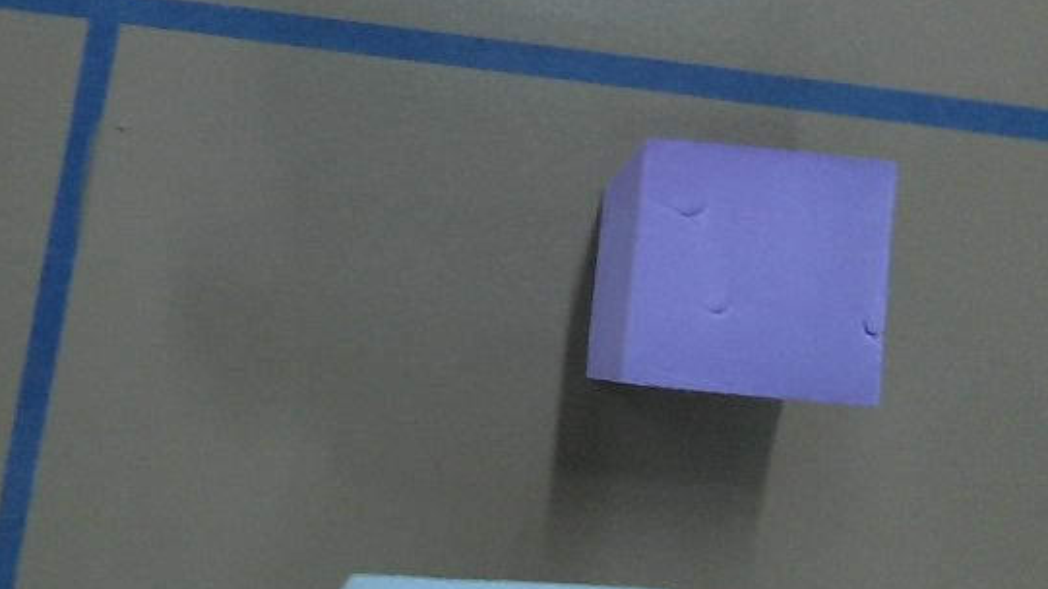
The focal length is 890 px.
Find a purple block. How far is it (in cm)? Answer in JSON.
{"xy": [742, 256], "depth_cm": 21.4}
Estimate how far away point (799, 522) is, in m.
0.270
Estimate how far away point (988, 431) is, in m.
0.271
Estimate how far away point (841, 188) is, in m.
0.215
